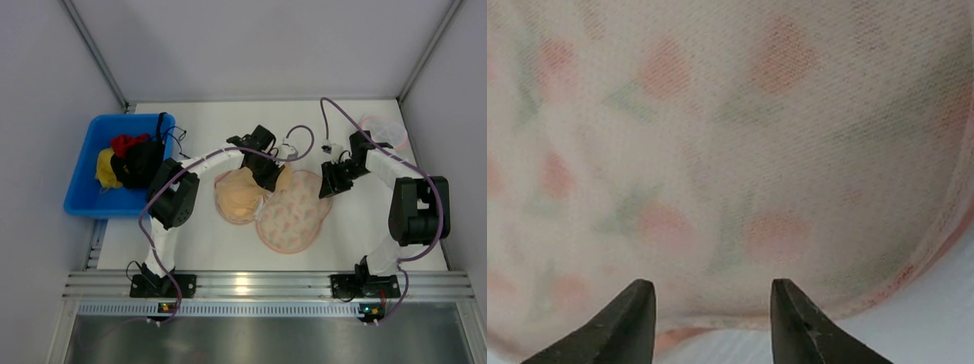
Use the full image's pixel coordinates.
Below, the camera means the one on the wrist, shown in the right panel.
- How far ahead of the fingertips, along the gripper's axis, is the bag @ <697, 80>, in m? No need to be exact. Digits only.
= 0.06
